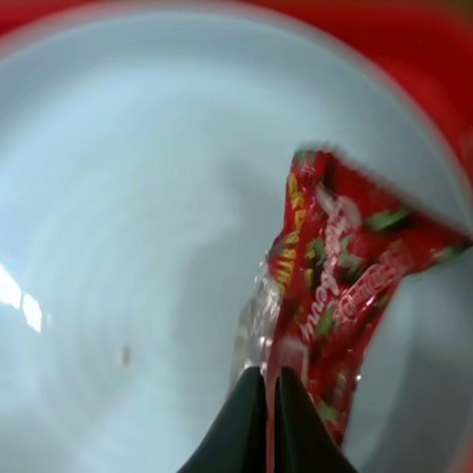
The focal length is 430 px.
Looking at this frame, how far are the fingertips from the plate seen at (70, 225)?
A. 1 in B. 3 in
B

